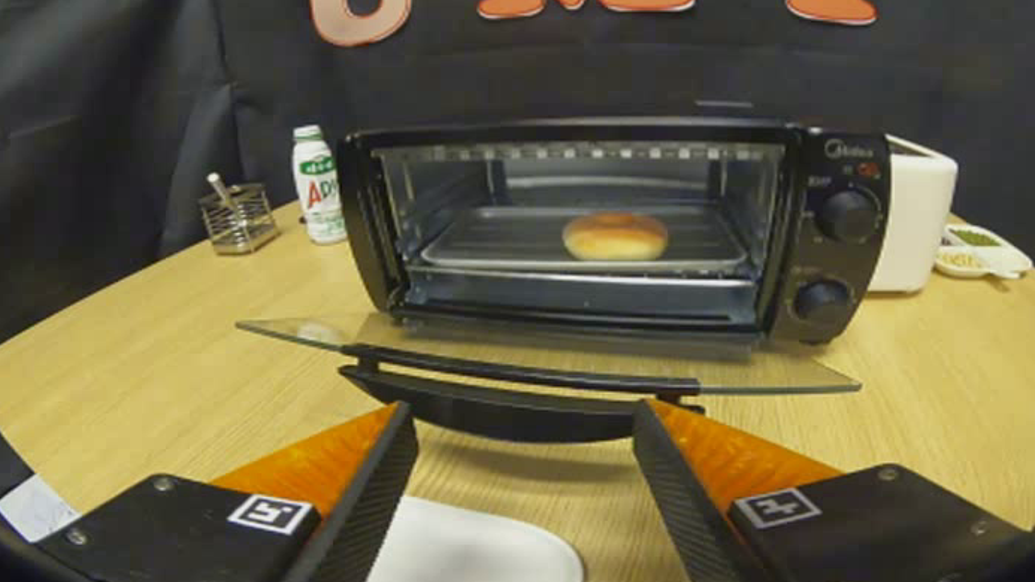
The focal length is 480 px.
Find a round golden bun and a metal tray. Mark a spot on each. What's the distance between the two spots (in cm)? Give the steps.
Round golden bun: at (616, 238), depth ≈ 35.2 cm
Metal tray: at (483, 245), depth ≈ 40.2 cm
Offset across the image ≈ 10.3 cm
Depth offset = 40.2 - 35.2 = 5.0 cm
Distance = √(offset across the image² + depth offset²) = √(10.3² + 5.0²) = 11.4 cm
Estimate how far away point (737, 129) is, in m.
0.26
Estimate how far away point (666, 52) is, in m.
0.74
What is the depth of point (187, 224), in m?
0.99
